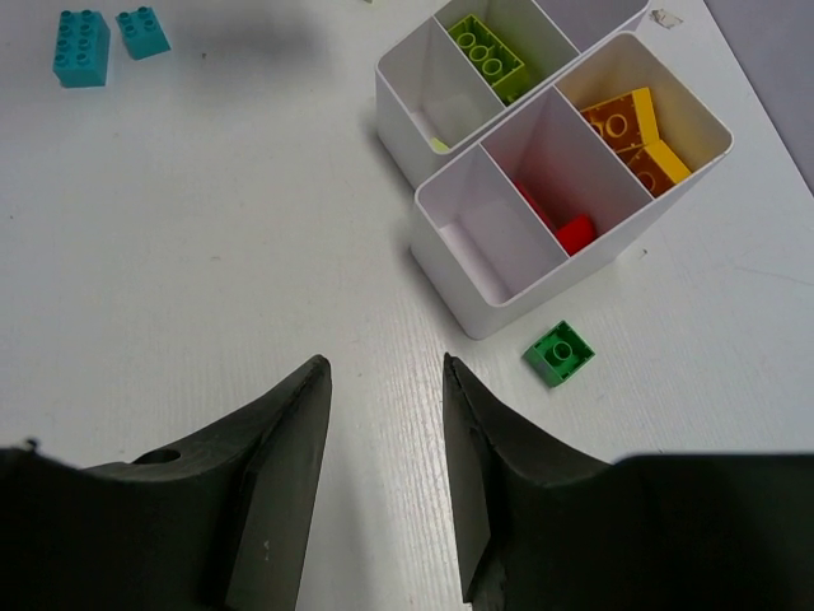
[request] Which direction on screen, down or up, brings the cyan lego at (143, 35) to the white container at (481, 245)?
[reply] down
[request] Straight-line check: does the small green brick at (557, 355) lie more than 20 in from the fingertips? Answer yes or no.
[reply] no
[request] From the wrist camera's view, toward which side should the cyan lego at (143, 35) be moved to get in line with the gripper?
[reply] right
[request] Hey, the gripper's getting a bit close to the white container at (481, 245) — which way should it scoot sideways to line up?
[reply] right
